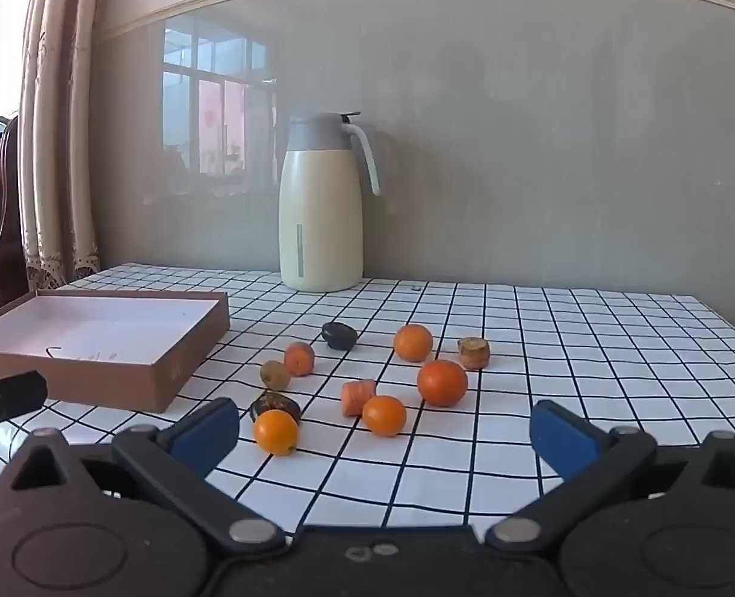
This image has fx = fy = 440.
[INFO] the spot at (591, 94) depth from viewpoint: 601 millimetres
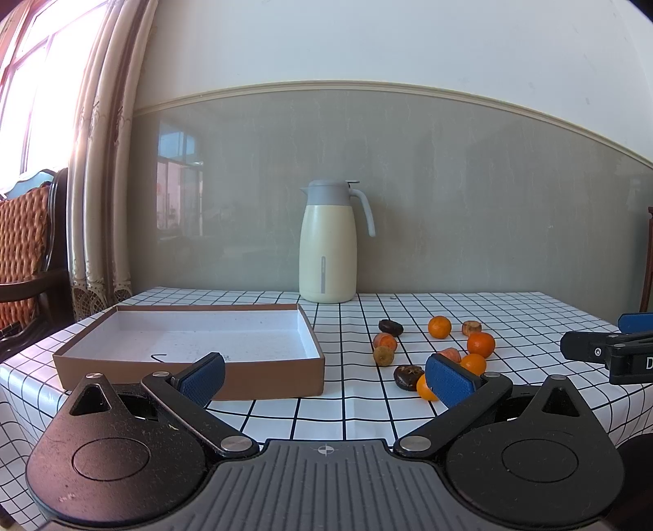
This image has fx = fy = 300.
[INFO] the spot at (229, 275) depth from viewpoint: 792 millimetres
